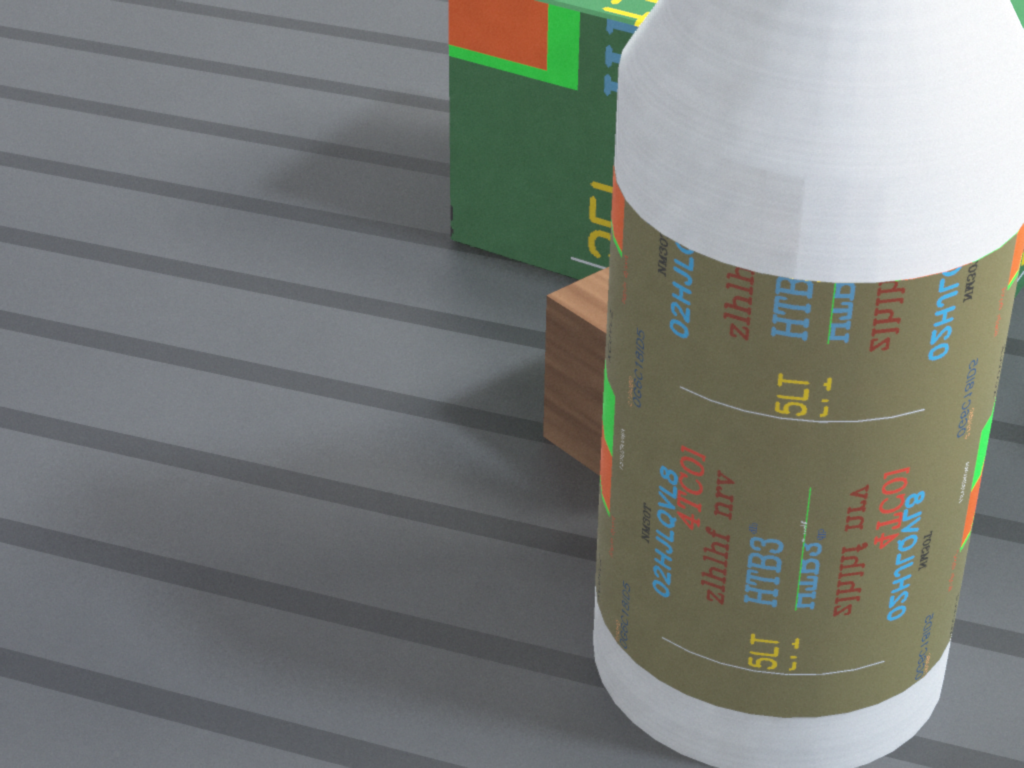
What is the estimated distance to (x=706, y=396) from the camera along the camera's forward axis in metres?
0.319

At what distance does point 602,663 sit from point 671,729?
2.1 centimetres

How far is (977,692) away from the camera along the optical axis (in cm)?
37.9

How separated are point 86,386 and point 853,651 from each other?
198 millimetres

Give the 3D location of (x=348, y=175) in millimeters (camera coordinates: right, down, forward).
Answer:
(-44, -56, 539)

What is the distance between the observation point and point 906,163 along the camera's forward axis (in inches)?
11.42

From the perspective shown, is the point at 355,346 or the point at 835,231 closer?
the point at 835,231

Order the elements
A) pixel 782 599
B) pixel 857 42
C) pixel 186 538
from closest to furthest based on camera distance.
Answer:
pixel 857 42
pixel 782 599
pixel 186 538

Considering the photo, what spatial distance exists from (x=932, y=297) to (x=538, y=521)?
13.6 centimetres

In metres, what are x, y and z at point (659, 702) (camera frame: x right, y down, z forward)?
(0.027, 0.058, 0.363)

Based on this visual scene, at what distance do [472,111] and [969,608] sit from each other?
173 mm

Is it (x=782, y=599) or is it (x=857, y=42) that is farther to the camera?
(x=782, y=599)

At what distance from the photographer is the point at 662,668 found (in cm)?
35.7

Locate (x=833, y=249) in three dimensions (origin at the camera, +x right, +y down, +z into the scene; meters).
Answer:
(0.048, -0.020, 0.297)

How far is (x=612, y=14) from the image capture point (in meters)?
0.452

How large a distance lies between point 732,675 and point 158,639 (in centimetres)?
11.4

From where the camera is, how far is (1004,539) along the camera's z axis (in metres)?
0.416

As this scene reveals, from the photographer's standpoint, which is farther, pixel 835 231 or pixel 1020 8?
pixel 1020 8

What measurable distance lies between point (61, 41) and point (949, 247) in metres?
0.374

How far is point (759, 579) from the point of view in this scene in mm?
335

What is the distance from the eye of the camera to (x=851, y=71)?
0.946ft

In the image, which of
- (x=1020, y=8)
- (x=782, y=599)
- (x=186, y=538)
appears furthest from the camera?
(x=1020, y=8)

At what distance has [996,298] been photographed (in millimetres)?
316
